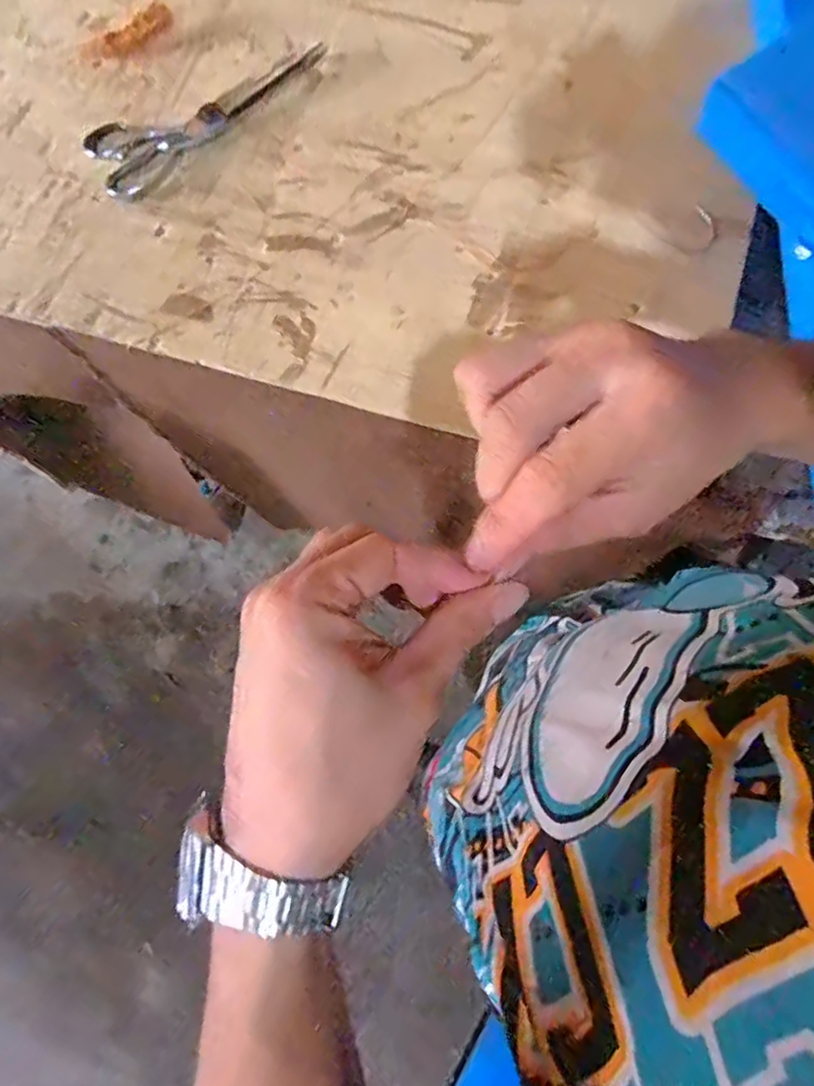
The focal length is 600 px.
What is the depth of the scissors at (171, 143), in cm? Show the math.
Edges: (82, 145), (327, 52)
True size parallel to the image plane ≈ 25.3 cm
Size in pixels = sqrt((327 - 82)^2 + (145 - 52)^2) = 262 px
Depth = focal length * true size / size in pixels = 600 * 25.3 / 262 = 57.9 cm
